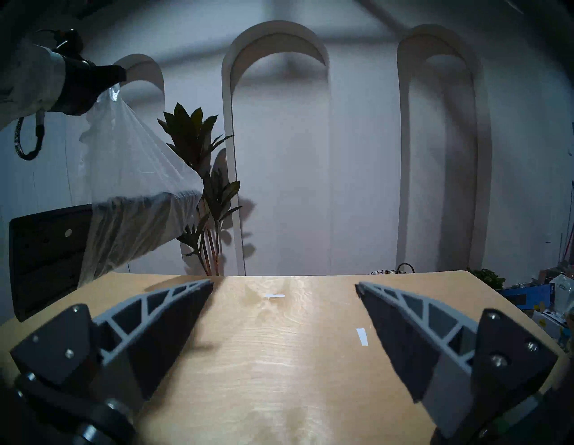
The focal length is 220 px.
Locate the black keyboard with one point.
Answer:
(46,257)

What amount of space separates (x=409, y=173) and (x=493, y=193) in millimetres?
714

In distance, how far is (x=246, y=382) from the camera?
28.8 cm

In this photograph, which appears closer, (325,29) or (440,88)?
(325,29)

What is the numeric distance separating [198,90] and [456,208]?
2.33 m

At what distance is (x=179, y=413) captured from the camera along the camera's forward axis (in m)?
0.23

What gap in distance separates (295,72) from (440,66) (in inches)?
48.12

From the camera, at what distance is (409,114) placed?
161.5cm

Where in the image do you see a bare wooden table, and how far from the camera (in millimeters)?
(280,358), 332 millimeters

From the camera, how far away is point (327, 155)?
173.5 centimetres

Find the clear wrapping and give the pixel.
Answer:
[130, 174]

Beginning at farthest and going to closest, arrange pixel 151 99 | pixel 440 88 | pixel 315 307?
1. pixel 151 99
2. pixel 440 88
3. pixel 315 307

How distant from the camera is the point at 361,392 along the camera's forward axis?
260 millimetres

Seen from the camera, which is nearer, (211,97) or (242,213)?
(211,97)

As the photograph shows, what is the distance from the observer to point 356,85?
144.3 centimetres

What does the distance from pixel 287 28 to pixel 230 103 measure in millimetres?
738

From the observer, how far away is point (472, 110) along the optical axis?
1535mm

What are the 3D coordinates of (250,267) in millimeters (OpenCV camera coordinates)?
(-309, 422, 2014)

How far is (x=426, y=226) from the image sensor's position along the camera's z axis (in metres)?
1.78

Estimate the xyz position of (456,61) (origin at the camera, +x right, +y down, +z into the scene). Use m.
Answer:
(1.474, -1.367, 1.461)
